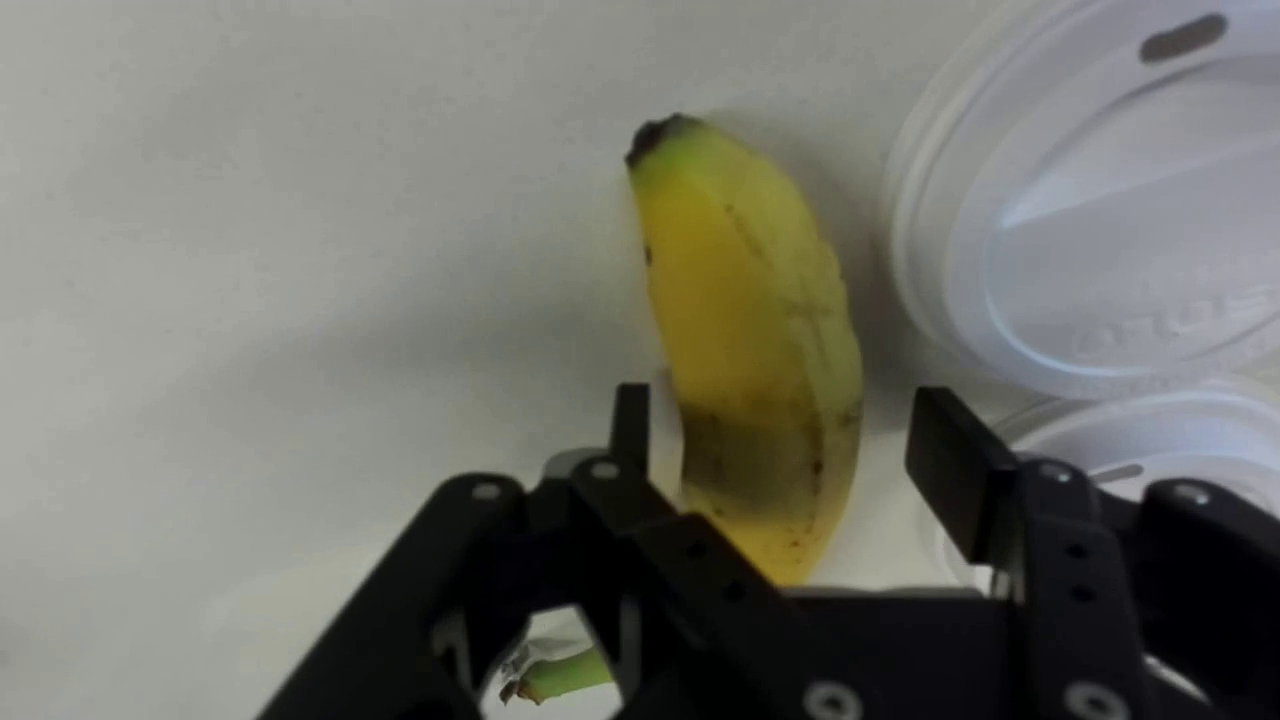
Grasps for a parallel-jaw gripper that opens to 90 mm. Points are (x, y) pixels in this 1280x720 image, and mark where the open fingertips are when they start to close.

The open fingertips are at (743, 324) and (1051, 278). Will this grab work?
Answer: No

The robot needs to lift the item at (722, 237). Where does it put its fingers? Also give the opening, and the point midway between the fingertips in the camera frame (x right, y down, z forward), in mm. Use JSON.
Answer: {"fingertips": [[617, 357], [904, 320]], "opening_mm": 59, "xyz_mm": [23, -5, 152]}

